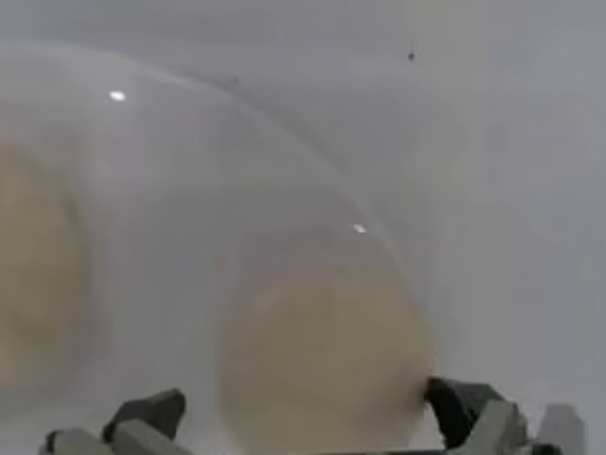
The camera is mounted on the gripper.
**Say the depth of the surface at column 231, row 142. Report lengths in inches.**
Around 10.3 inches.

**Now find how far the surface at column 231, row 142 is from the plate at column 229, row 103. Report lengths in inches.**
Around 0.7 inches.

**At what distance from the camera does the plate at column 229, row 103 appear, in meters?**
Around 0.265 meters.

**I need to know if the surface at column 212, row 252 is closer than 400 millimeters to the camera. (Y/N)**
Y.

